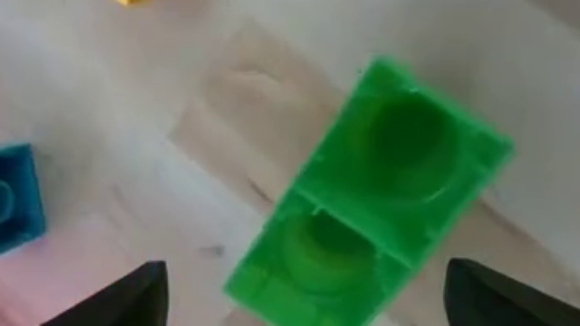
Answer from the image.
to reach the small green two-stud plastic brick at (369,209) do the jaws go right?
Yes
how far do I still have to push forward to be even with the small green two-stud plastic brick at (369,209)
0.6 cm.
